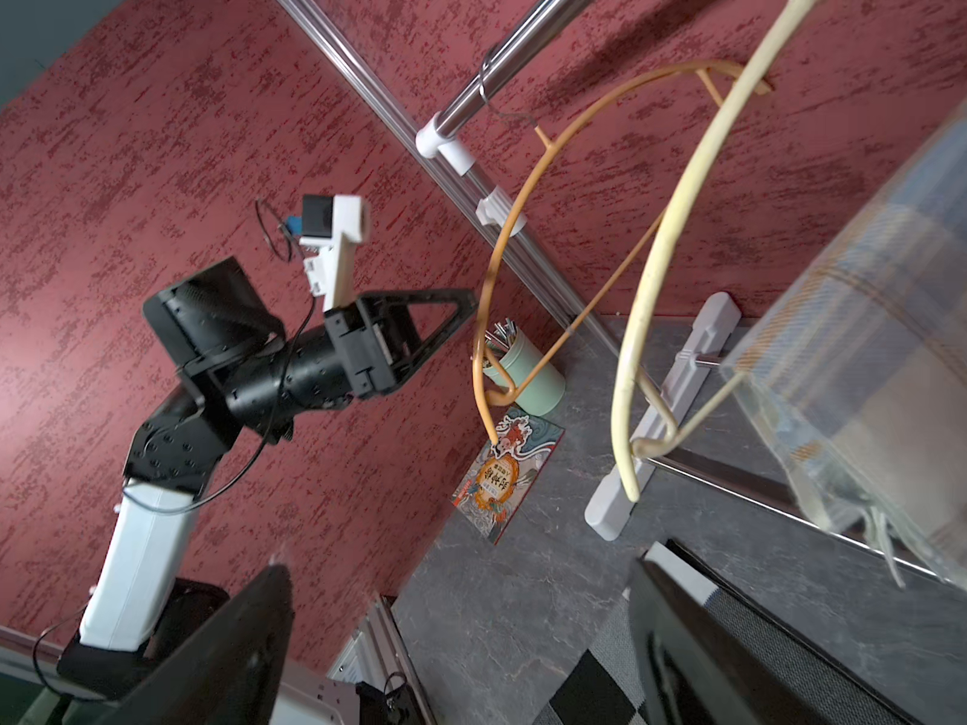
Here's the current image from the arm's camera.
1. How far does the pale plaid scarf at (897, 351) sit from the gripper fingertips?
approx. 10.4 in
